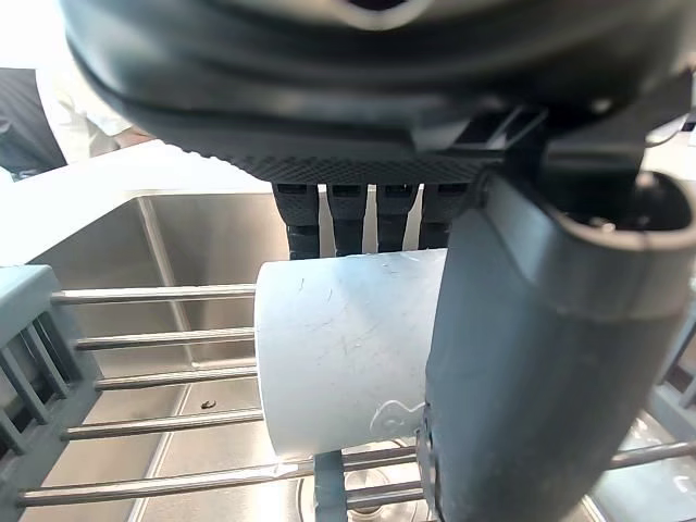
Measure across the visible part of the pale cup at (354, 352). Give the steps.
Real size ≈ 5.5 cm
Edges: (346, 256), (362, 444)
Size in the image = √((362 - 346)² + (444 - 256)²) = 189 px
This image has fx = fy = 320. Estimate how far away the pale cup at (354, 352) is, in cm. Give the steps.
Depth = focal length · real size / size in the image = 320 · 5.5 / 189 = 9.3 cm
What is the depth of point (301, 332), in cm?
8.7
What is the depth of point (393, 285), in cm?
9.5
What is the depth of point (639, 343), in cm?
4.2
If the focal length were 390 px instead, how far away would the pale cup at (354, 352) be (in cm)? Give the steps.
Depth = focal length · real size / size in the image = 390 · 5.5 / 189 = 11.3 cm
